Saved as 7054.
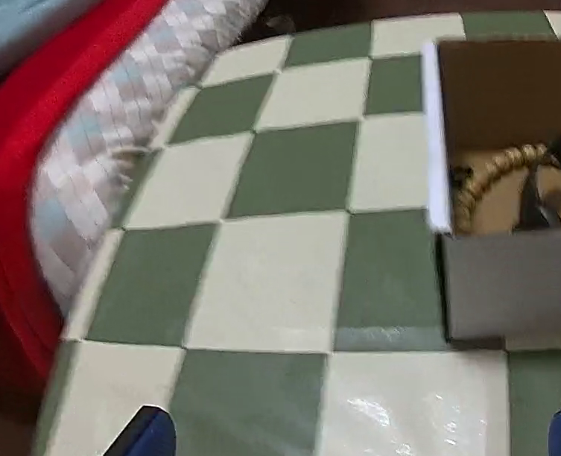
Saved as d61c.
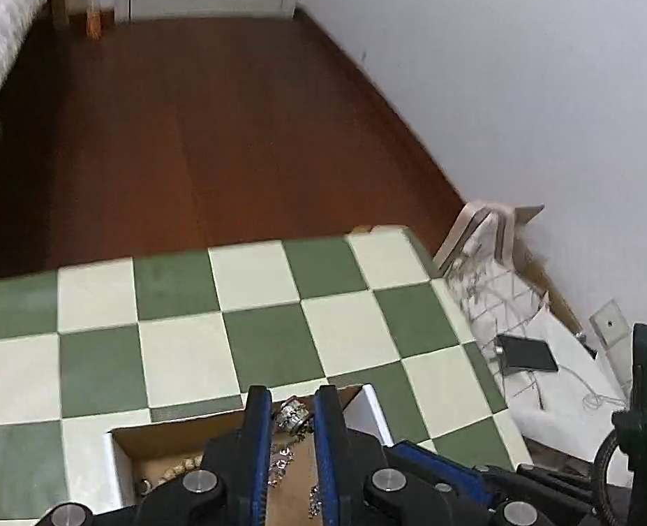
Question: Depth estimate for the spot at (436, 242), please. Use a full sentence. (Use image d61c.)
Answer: Relative to the camera, the spot at (436, 242) sits at a depth of 47.8 inches.

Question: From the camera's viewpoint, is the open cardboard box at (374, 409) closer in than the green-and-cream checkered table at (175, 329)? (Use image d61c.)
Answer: yes

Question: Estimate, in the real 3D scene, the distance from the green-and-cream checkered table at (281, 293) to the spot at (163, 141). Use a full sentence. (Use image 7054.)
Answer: Going straight from the green-and-cream checkered table at (281, 293) to the spot at (163, 141) covers 7.5 inches.

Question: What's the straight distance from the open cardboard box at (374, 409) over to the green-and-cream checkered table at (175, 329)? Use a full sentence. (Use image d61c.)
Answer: The open cardboard box at (374, 409) and the green-and-cream checkered table at (175, 329) are 7.3 inches apart.

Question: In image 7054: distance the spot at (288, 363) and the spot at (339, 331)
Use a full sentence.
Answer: The Euclidean distance from the spot at (288, 363) to the spot at (339, 331) measures 1.1 inches.

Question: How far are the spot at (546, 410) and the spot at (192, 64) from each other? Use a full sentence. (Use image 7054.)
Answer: The distance of the spot at (546, 410) from the spot at (192, 64) is about 18.7 inches.

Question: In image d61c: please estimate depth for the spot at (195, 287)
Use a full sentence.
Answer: The spot at (195, 287) lies at roughly 15.3 inches from the camera.

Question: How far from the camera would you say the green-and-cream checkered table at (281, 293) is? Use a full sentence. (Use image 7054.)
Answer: The distance between the lens and the green-and-cream checkered table at (281, 293) is 8.7 inches.

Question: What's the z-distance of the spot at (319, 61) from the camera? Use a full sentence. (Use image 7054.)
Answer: The spot at (319, 61) has a depth from the camera of 14.0 inches.

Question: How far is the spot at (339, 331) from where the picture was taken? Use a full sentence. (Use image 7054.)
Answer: The spot at (339, 331) has a depth from the camera of 7.8 inches.

